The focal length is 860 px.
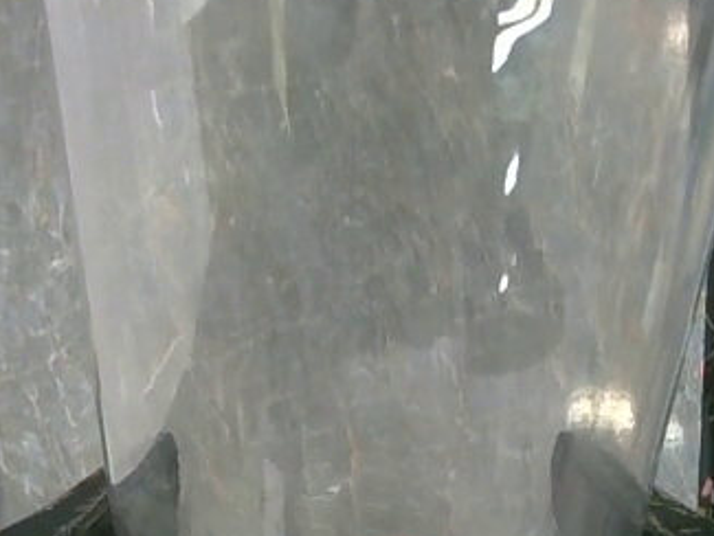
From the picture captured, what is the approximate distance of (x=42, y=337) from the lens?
1.756 ft

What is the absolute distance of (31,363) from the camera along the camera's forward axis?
539mm

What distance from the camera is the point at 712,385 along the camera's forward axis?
0.41 m

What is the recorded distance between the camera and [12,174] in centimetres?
53.6

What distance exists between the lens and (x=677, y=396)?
41.4 centimetres

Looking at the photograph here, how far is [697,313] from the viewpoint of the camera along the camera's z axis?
410 mm

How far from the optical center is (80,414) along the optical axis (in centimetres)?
52.9
